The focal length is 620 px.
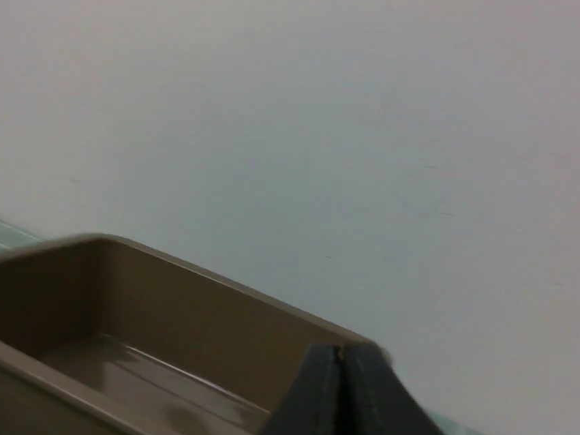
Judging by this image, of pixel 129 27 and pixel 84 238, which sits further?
pixel 129 27

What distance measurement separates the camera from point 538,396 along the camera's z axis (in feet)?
1.847

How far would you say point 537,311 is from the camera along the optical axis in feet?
1.798

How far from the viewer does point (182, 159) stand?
682mm

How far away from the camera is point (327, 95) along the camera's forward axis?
1.946 feet

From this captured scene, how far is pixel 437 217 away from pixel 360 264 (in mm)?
93

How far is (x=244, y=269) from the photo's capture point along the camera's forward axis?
2.223ft

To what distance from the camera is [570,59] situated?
1.633ft

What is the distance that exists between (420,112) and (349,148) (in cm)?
7.7

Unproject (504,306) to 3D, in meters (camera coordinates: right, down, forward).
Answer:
(0.198, 0.082, 0.560)

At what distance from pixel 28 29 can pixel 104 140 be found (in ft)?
0.512

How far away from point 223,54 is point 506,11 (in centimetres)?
27.6

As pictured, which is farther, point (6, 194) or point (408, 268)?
point (6, 194)

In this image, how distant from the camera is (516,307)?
55.5cm

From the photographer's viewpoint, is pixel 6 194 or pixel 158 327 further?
pixel 6 194

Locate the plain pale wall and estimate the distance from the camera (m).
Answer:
[418,110], 0.558 m

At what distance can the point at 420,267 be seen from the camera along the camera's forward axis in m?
0.588

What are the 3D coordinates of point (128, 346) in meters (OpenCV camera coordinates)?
(-0.153, 0.123, 0.597)
